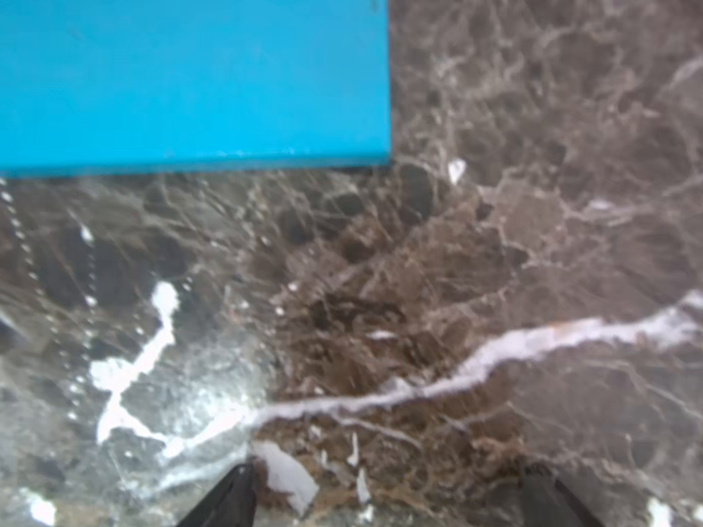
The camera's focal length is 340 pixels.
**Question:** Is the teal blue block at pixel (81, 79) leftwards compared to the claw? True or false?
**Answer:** true

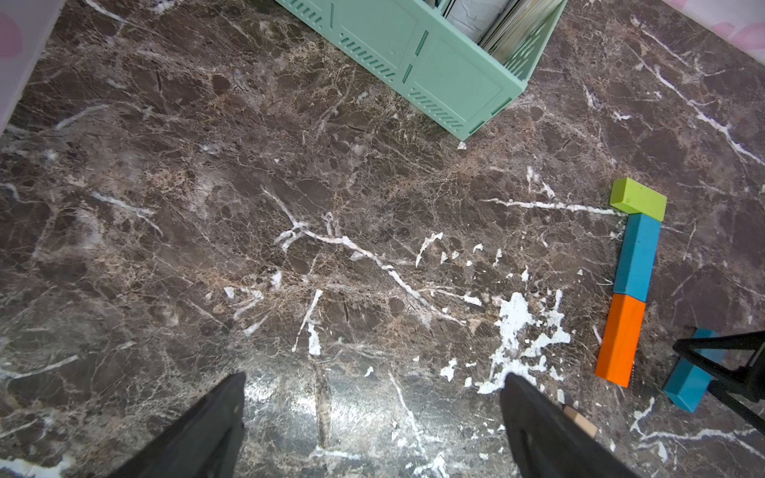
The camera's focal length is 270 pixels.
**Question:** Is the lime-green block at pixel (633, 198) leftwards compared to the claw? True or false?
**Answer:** false

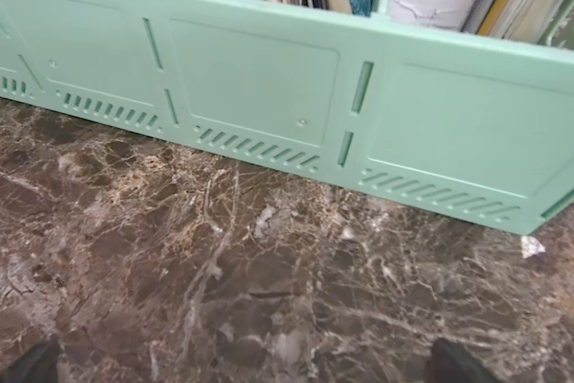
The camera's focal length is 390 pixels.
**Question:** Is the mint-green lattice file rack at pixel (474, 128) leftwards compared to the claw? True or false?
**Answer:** false

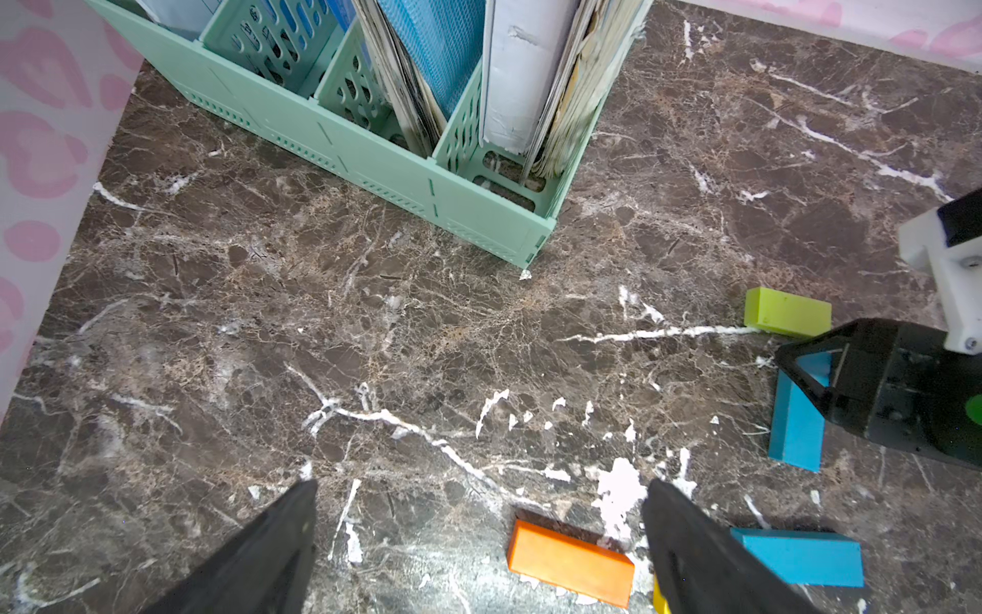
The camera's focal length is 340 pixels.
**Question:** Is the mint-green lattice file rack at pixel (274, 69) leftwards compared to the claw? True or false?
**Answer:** true

